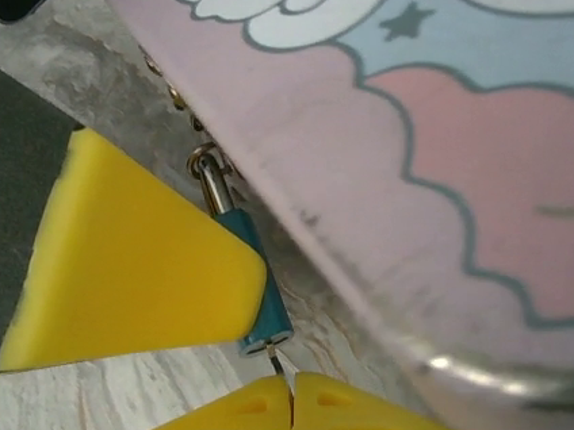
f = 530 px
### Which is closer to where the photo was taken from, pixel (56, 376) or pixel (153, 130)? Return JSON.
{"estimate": "pixel (56, 376)"}

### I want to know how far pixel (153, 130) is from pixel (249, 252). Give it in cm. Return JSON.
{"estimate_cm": 17.0}

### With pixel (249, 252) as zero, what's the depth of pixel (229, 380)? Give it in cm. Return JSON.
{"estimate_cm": 8.1}

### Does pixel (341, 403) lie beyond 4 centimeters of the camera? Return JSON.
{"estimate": true}

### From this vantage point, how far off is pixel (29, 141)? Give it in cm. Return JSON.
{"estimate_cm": 7.4}

